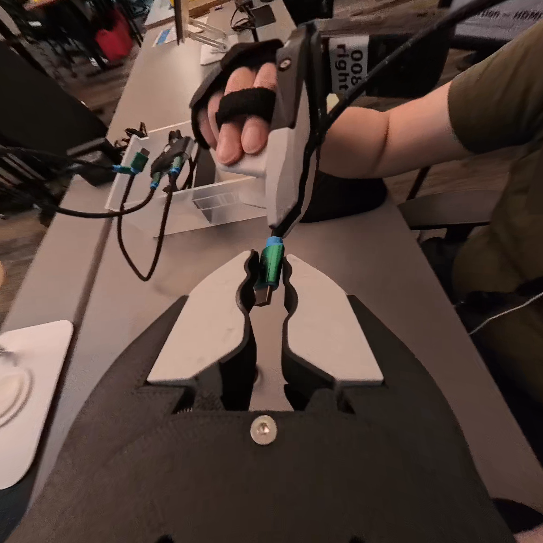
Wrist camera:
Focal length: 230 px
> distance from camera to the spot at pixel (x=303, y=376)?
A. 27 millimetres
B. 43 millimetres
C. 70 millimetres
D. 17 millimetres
C.
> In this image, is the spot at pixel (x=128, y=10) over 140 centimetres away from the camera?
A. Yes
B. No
A.
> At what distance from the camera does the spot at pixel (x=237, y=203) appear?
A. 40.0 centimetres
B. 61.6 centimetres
A.
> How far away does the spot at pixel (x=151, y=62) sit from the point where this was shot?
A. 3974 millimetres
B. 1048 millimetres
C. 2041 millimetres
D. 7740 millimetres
B.
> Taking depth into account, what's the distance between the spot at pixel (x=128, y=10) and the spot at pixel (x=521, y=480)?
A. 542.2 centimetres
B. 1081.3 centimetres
A.
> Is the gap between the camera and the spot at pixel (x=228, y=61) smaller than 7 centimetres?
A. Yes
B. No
B.
